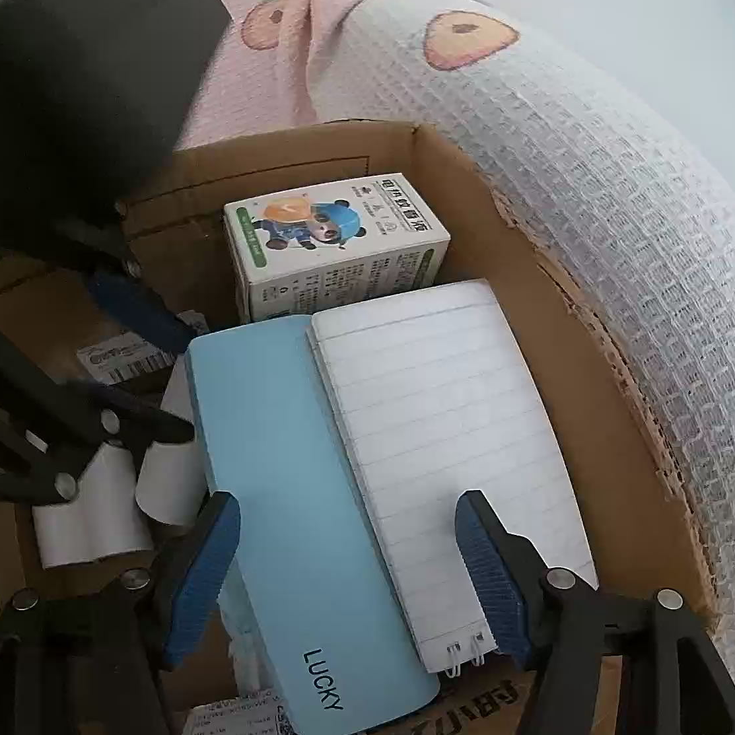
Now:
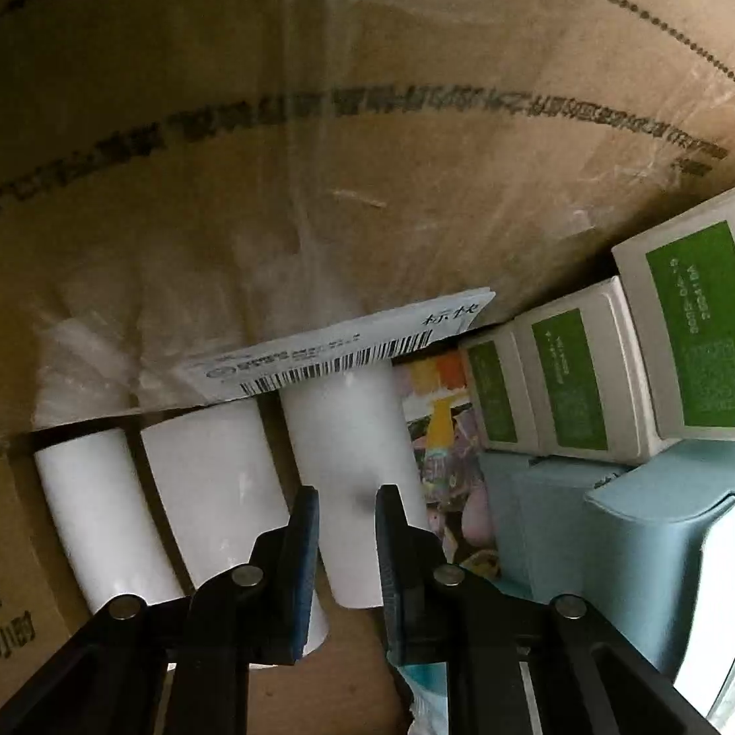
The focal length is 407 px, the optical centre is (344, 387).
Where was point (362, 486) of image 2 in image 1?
[164, 446]
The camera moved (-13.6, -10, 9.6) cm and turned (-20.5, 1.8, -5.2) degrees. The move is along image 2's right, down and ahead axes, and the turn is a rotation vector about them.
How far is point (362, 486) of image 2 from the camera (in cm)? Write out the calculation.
In image 1: (164, 446)
Lens distortion: too large to triangulate
Depth by eye ~ 15.1 cm
